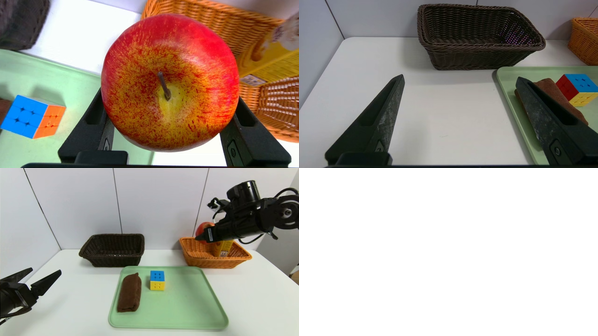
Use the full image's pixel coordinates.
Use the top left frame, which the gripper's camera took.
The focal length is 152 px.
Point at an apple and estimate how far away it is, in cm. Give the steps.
Pixel: (170, 82)
Edge pixels: (100, 83), (238, 83)
Size in the image = 238 - 100 = 138 px
True size ≈ 6.6 cm
Distance from the camera = focal length · true size / size in the image = 152 · 6.6 / 138 = 7.3 cm
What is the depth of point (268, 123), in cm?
23.5
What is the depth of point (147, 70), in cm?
6.8
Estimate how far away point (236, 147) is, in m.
0.08
